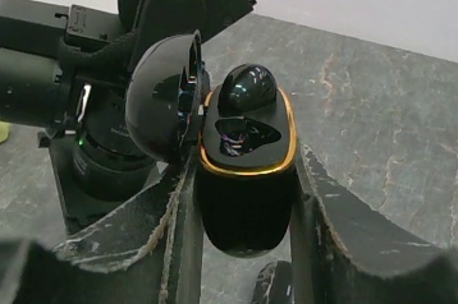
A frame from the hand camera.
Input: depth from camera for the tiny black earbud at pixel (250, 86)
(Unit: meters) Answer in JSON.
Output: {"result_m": 0.130}
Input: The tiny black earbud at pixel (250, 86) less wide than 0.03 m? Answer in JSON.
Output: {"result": true}
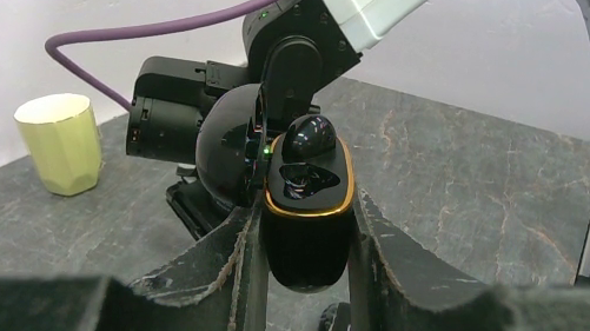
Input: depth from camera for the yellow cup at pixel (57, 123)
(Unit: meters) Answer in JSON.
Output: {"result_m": 0.524}
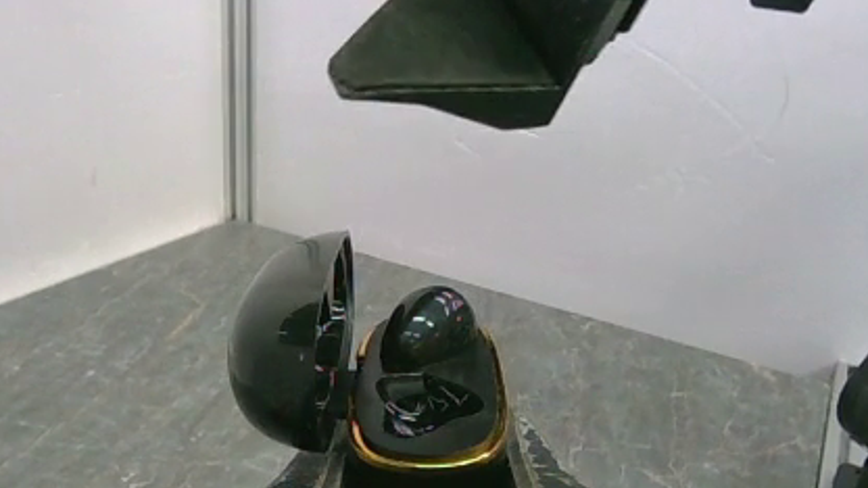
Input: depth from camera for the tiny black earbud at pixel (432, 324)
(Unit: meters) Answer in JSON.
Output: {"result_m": 0.131}
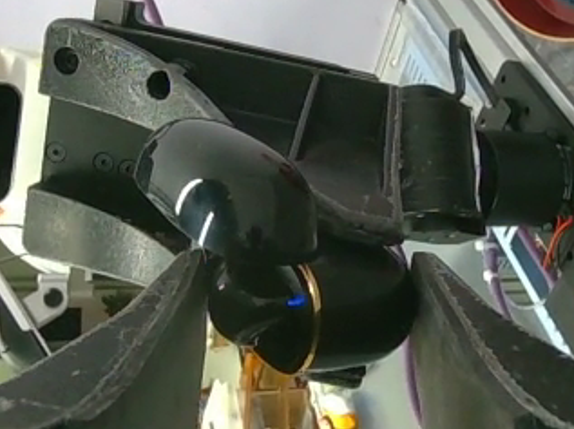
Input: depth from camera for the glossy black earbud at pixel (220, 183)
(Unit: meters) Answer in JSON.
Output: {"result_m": 0.117}
